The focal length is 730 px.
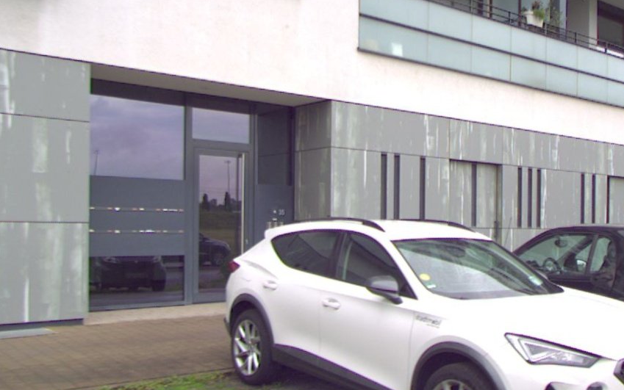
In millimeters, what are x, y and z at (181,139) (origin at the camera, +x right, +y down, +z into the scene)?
(-2010, -810, 11562)

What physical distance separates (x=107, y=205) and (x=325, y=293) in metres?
5.90

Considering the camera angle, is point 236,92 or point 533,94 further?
point 533,94

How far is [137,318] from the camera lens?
33.1 ft

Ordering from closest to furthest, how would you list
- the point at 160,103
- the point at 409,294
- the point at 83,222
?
1. the point at 409,294
2. the point at 83,222
3. the point at 160,103

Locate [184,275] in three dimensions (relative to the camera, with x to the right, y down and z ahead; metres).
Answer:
(-1.98, 1.22, 11.57)

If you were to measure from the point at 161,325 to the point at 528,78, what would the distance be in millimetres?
9397

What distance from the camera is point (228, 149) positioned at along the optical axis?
39.7ft

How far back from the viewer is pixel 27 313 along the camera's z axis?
9.14 m

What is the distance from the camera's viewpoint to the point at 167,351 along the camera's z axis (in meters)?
7.78

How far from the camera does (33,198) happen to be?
924 cm

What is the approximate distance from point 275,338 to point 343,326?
1.04m

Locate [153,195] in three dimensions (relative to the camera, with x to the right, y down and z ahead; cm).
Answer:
(-238, 1, 1130)

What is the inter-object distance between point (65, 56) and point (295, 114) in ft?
14.2

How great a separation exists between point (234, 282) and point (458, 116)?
25.7 ft

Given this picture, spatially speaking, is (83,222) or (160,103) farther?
(160,103)

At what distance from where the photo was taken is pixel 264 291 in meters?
6.54

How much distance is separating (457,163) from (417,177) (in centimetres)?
128

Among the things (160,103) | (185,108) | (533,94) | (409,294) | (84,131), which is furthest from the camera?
(533,94)

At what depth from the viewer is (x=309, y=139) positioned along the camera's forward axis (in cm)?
1252

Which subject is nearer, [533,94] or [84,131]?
[84,131]

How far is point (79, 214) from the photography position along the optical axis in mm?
9540

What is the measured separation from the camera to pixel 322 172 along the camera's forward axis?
40.8 ft
